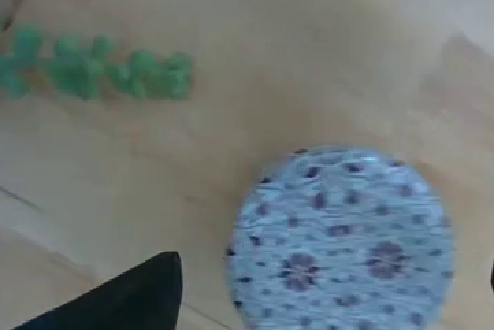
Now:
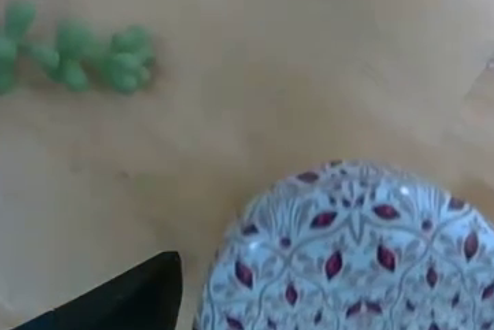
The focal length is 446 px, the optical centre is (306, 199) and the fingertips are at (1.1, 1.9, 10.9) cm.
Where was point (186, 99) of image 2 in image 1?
[215, 105]
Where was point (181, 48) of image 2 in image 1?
[212, 68]
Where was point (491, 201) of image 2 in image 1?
[436, 179]
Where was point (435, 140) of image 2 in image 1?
[393, 134]
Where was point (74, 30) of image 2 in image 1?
[142, 55]
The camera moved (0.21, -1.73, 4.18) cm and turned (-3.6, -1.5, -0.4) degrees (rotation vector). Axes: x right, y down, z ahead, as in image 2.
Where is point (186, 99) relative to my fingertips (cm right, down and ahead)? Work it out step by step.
In image 1: (215, 105)
Lens distortion: small
Corrected for the turn = (215, 105) rotated by (3.6, 1.5, 0.4) degrees = (227, 75)
Shift in x = 227 - 186 = 41 px
Pixels from centre = 227 - 306 = -79 px
Depth = (focal length * move right - pixels from centre * move ahead) / shift = (446 * 0.21 - (-79) * 4.18) / 41 = (93.66 - (-330.22)) / 41 = 423.88 / 41 = 10.3 cm
Right of the camera = (x - centre x) * depth / focal length = (186 - 306) * 10.3 / 446 = -2.8 cm
Down from the camera = (y - centre y) * depth / focal length = (99 - 199) * 10.3 / 446 = -2.3 cm
Offset = (right, down, depth) - fingertips = (-2.8, -2.3, 10.3) - (1.1, 1.9, 10.9) = (-3.9, -4.2, -0.6) cm
Between the fingers? no
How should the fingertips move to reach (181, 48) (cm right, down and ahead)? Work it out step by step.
In image 1: (212, 68)
Lens distortion: small
Corrected for the turn = (212, 68) rotated by (3.6, 1.5, 0.4) degrees = (223, 37)
Shift in x = 223 - 181 = 42 px
Pixels from centre = 223 - 306 = -83 px
Depth = (focal length * move right - pixels from centre * move ahead) / shift = (446 * 0.21 - (-83) * 4.18) / 42 = (93.66 - (-346.94)) / 42 = 440.6 / 42 = 10.5 cm
Right of the camera = (x - centre x) * depth / focal length = (181 - 306) * 10.5 / 446 = -2.9 cm
Down from the camera = (y - centre y) * depth / focal length = (48 - 199) * 10.5 / 446 = -3.6 cm
Offset = (right, down, depth) - fingertips = (-2.9, -3.6, 10.5) - (1.1, 1.9, 10.9) = (-4.0, -5.5, -0.4) cm
Between the fingers? no
